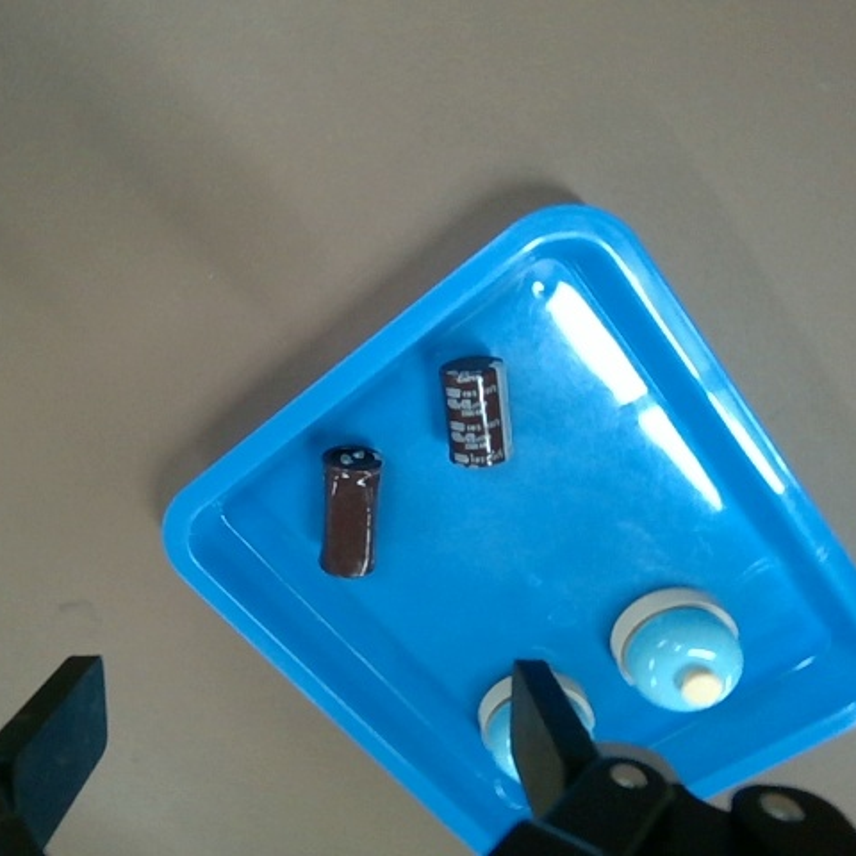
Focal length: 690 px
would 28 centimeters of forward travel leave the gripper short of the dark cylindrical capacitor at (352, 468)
No.
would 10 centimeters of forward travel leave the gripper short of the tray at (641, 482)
Yes.
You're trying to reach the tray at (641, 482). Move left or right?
right
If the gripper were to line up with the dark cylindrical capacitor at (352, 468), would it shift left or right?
right
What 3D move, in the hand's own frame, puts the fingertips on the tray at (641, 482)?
15.5 centimeters to the right; 2.3 centimeters up; 18.5 centimeters forward.
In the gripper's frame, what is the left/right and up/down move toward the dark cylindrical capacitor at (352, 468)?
1.0 centimeters to the right; 3.3 centimeters up.
